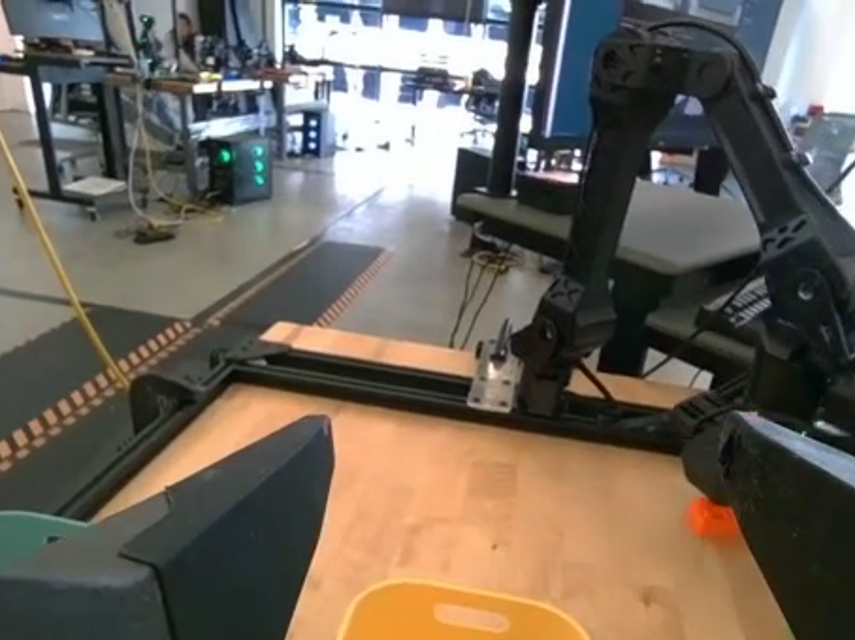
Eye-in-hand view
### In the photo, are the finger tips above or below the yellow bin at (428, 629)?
above

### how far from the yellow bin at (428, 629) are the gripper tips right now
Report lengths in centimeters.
approx 32.1 cm

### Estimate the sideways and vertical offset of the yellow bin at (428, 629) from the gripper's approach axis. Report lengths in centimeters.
left: 3.6 cm and down: 24.5 cm

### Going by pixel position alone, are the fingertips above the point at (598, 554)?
yes

